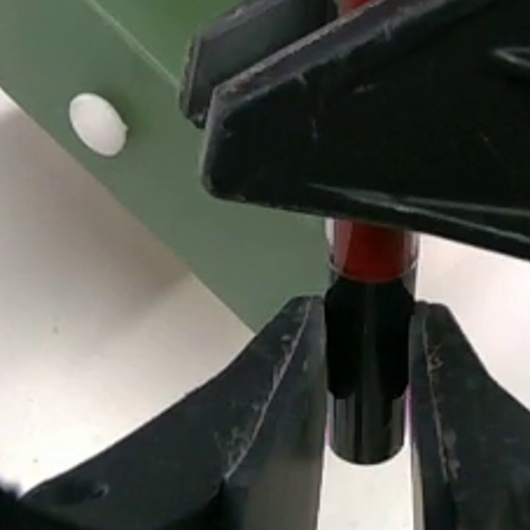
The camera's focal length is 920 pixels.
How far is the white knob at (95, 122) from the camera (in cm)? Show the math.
True size: about 2.2 cm
Edge pixels: (72, 99), (122, 149)
Size in the image = sqrt((122 - 72)^2 + (149 - 99)^2) = 71 px
Depth = focal length * true size / size in the image = 920 * 2.2 / 71 = 28.5 cm
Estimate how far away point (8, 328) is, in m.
0.41
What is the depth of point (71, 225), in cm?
46.0
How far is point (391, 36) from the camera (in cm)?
10.2
